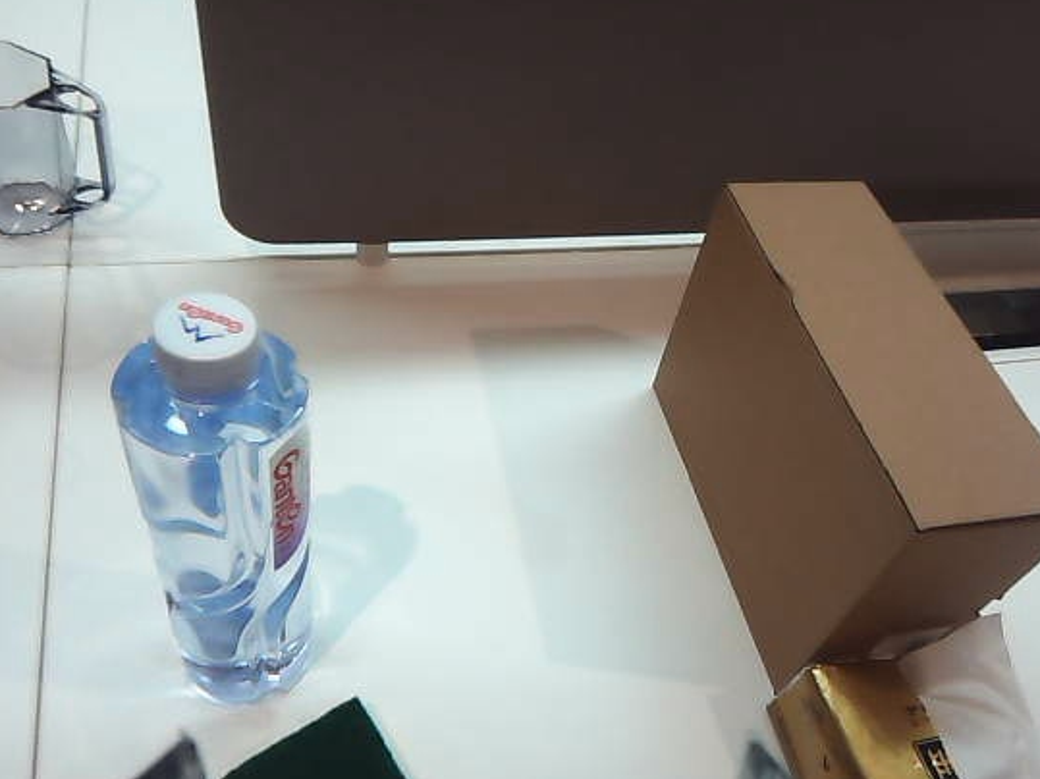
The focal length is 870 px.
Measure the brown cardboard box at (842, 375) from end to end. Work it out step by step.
Real size: about 25.5 cm
Edge pixels: (767, 184), (941, 625)
Size in pixels = sqrt((941 - 767)^2 + (625 - 184)^2) = 474 px
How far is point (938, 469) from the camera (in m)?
0.382
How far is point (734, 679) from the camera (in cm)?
49.4
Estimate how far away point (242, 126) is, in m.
0.537
